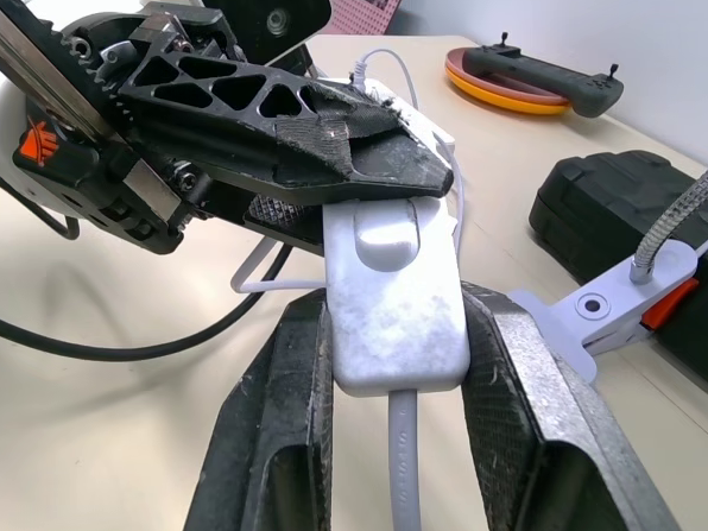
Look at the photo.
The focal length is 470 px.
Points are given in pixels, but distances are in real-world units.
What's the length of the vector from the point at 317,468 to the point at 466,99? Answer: 0.643 m
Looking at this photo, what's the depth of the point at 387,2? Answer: 1.019 m
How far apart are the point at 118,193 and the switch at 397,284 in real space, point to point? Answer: 0.074 m
